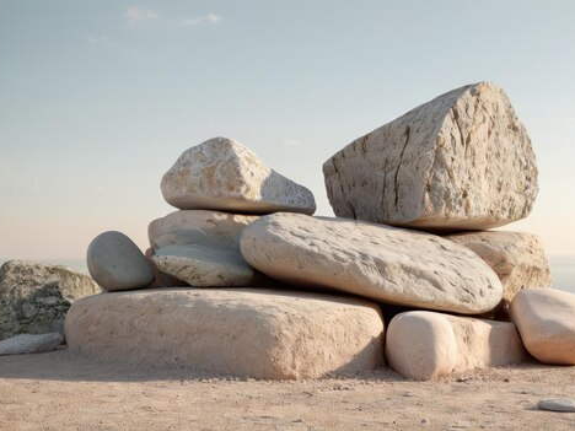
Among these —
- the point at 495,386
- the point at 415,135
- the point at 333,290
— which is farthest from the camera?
the point at 415,135

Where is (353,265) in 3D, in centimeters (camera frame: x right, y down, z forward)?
(64, 49, 687)

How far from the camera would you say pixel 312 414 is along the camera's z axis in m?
4.69

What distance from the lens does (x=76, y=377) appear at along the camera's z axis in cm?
617

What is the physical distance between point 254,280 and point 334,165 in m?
2.66

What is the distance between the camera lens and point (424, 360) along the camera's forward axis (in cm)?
621

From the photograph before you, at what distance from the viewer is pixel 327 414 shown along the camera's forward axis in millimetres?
4700

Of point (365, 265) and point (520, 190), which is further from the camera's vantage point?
point (520, 190)

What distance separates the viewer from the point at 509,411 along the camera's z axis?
482 cm

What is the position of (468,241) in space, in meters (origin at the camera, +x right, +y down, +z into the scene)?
(2.24, 0.32, 8.70)

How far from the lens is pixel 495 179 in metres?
8.90

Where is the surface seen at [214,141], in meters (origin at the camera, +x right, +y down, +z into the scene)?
(-0.86, -0.87, 8.52)

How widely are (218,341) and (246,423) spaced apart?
1.83 metres

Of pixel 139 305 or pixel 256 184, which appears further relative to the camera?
pixel 256 184

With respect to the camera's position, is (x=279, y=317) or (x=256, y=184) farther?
(x=256, y=184)

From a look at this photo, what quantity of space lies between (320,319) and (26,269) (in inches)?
174

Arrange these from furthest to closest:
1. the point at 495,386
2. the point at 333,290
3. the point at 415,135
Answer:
the point at 415,135, the point at 333,290, the point at 495,386

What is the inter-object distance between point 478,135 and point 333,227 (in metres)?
2.38

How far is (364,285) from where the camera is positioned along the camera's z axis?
22.6 feet

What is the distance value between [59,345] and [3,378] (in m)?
1.79

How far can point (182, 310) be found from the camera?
654 cm

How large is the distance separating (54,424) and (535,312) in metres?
4.99

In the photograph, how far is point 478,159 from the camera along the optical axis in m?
8.67
